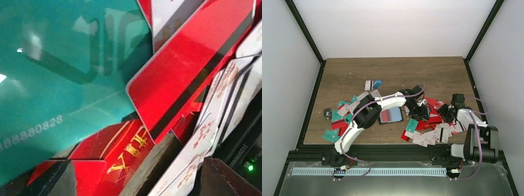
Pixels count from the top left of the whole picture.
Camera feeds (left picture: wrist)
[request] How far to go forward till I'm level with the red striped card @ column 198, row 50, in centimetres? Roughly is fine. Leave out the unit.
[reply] 4
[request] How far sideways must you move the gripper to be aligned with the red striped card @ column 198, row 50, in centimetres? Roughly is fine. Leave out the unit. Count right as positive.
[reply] 3
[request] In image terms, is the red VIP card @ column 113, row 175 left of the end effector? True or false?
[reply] True.
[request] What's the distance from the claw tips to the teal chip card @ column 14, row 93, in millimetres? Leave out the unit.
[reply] 50
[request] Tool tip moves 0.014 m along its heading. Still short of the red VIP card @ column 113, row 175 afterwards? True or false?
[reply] True.
